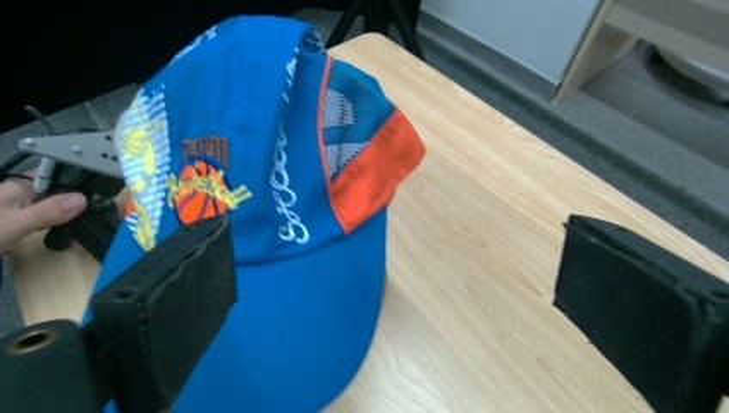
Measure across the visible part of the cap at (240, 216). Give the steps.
Physical size ≈ 13.3 cm
Edge pixels: (127, 184), (384, 257)
Apparent size = √((384 - 127)² + (257 - 184)²) = 267 px
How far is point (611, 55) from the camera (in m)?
1.546
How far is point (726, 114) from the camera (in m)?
1.455
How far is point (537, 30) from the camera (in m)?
1.386
